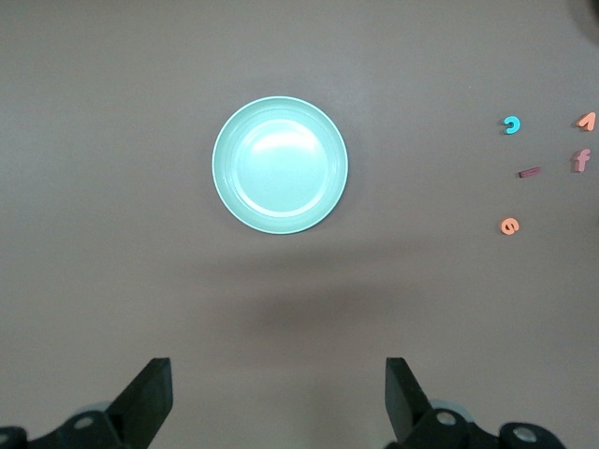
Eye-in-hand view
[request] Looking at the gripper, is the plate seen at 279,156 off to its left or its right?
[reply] left
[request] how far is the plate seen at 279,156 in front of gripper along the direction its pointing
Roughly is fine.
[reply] 0.39 meters
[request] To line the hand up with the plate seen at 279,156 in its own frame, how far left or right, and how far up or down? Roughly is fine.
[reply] 0.02 meters to the left; 0.14 meters up
